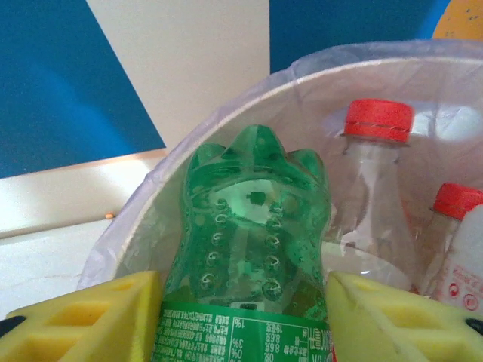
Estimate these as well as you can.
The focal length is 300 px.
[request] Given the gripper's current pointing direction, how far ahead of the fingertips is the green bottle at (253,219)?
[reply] It's 12 mm.
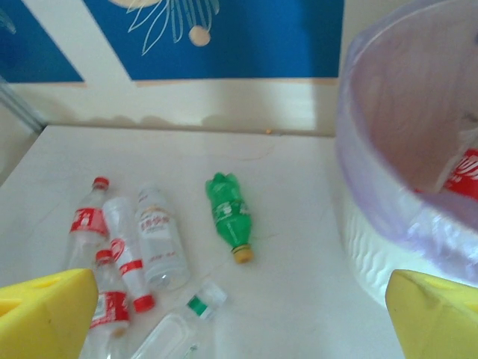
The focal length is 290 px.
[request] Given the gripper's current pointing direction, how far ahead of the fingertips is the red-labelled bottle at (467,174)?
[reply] It's 191 mm.
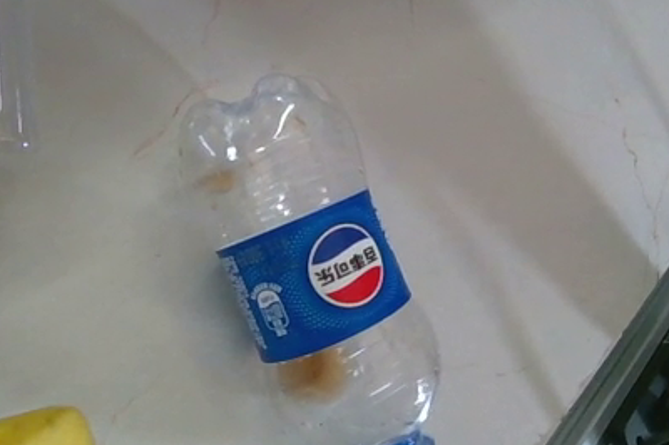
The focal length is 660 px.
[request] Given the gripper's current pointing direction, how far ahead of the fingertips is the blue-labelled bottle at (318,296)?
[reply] It's 102 mm.
